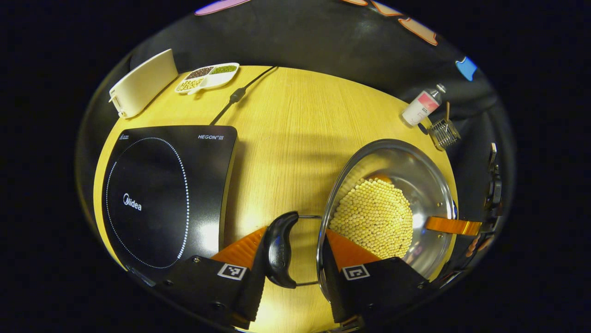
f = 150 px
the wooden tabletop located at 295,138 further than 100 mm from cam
Yes
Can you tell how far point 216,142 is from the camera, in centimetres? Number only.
14.7
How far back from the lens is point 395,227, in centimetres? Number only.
17.5
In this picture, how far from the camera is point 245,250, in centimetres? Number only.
9.4
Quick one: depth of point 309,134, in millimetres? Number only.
230
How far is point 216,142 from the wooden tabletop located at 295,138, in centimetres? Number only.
11.8
